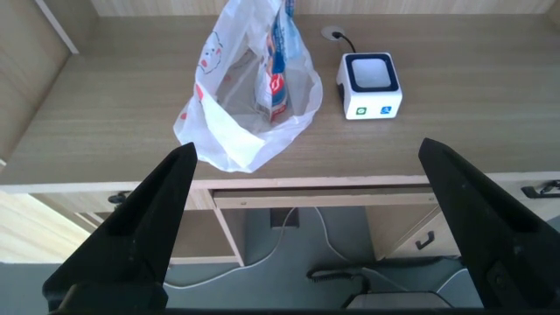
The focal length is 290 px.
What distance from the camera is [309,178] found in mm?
439

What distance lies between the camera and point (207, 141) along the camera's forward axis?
16.88 inches

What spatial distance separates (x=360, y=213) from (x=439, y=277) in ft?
1.109

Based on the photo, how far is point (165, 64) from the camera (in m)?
0.582

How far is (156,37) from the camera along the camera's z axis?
633 millimetres

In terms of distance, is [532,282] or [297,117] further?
[297,117]

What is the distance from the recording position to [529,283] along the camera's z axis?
2.80 inches

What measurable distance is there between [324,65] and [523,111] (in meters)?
0.369

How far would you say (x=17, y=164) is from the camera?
457 millimetres

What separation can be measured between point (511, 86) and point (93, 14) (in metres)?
0.878

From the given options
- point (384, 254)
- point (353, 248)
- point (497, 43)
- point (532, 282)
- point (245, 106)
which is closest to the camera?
point (532, 282)

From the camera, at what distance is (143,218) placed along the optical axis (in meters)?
0.088

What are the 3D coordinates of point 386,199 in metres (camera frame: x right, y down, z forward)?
(0.198, 0.062, 0.526)

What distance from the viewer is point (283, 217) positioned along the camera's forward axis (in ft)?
3.654

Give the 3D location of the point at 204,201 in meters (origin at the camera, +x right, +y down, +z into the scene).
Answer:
(-0.129, 0.067, 0.527)

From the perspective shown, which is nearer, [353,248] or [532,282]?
[532,282]

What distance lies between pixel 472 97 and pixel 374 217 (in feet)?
1.877

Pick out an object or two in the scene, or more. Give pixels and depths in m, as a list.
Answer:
- bag (236,131): 0.387 m
